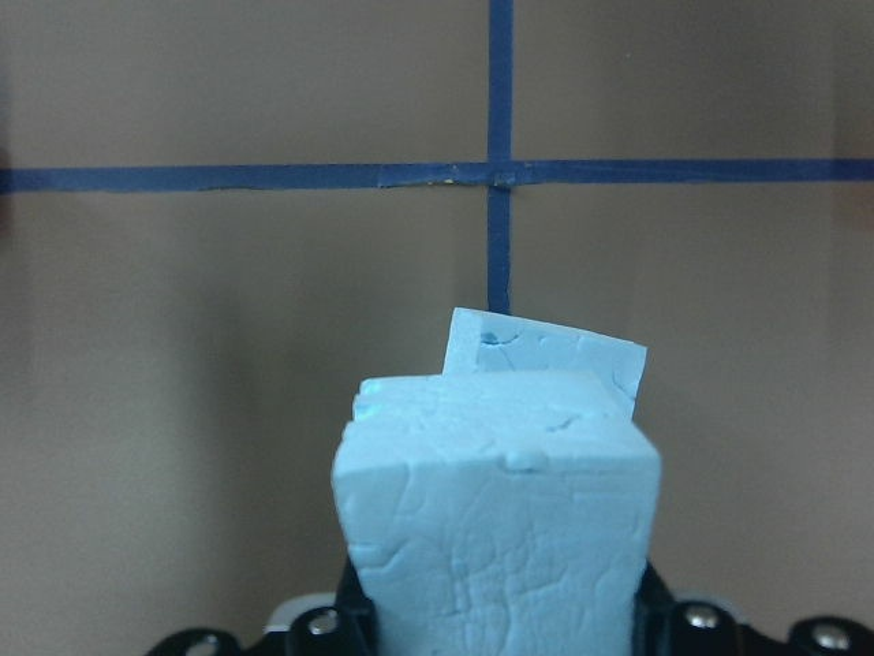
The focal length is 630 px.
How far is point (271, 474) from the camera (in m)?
0.27
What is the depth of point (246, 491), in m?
0.27
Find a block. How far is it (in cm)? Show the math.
Position in the image: (486, 342)
Opposite edges: (449, 336), (639, 380)
Apparent size = sqrt((639 - 449)^2 + (380 - 336)^2) = 195 px
Physical size ≈ 6.7 cm
Distance = focal length * physical size / apparent size = 630 * 6.7 / 195 = 21.6 cm
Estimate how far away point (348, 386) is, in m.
0.27
